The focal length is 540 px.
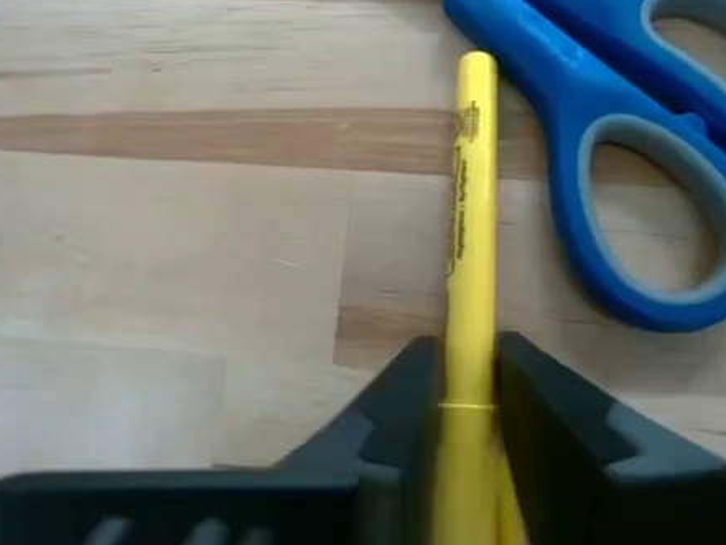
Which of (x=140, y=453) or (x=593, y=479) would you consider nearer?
(x=593, y=479)

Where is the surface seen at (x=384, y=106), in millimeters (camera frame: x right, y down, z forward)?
(5, -37, 118)

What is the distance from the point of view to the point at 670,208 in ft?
0.336

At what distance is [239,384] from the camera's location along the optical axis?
0.362 feet

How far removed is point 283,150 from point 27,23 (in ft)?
0.241

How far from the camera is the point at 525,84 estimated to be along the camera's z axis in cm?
11.0

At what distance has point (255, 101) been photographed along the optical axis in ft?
0.402

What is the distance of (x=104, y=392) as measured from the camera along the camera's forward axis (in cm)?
11.5

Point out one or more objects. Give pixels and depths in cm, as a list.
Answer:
- yellow pen (465, 216): 10.8 cm

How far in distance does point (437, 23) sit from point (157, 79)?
2.59 inches

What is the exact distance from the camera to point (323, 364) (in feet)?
0.356

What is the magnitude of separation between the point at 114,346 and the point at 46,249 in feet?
0.090

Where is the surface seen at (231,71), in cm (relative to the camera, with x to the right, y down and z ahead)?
(-3.0, -4.6, 12.5)

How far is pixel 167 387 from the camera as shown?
0.113 m

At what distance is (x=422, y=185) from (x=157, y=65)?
2.70 inches

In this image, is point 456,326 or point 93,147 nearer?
point 456,326

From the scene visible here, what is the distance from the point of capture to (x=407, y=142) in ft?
0.379

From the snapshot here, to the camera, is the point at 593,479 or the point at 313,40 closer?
the point at 593,479
